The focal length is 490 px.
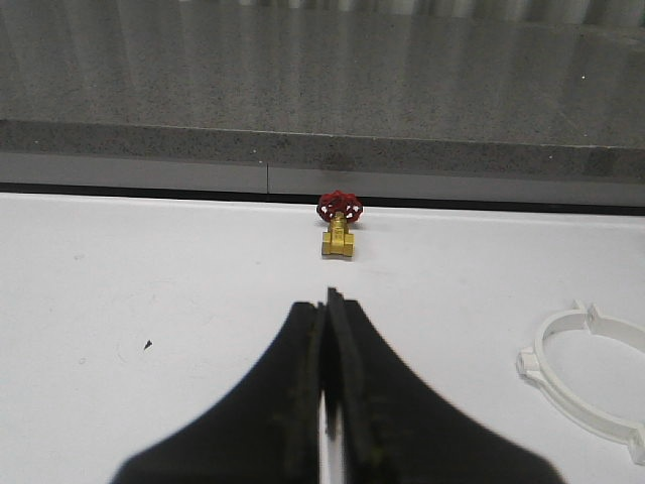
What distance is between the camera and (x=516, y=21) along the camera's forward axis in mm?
1022

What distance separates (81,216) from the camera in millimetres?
575

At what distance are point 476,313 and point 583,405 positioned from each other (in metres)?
0.12

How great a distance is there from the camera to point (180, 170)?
0.60 m

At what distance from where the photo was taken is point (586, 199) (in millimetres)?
622

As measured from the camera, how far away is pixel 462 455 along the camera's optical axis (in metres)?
0.06

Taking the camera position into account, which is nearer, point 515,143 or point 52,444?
point 52,444

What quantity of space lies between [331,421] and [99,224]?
1.706 feet

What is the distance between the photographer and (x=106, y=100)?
609mm

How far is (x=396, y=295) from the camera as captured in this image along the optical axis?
0.49m

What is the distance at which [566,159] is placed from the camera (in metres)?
0.57

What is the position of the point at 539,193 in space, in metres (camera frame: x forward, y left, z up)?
(0.616, -0.268, 0.033)

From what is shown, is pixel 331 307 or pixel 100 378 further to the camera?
pixel 100 378

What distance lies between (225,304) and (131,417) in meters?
0.13

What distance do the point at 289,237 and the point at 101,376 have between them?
9.37 inches

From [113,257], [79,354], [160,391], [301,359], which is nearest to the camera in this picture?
[301,359]

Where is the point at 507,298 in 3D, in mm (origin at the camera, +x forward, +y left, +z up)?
(493, -183, -79)

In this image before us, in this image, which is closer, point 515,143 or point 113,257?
point 113,257

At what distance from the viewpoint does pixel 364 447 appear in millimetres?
68

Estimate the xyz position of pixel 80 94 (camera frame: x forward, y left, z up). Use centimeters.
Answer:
(62.0, 30.3, 15.6)

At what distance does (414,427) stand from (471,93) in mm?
668

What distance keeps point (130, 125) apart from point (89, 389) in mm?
292

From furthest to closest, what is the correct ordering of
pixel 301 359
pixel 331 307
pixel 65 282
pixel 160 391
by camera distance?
1. pixel 65 282
2. pixel 160 391
3. pixel 331 307
4. pixel 301 359
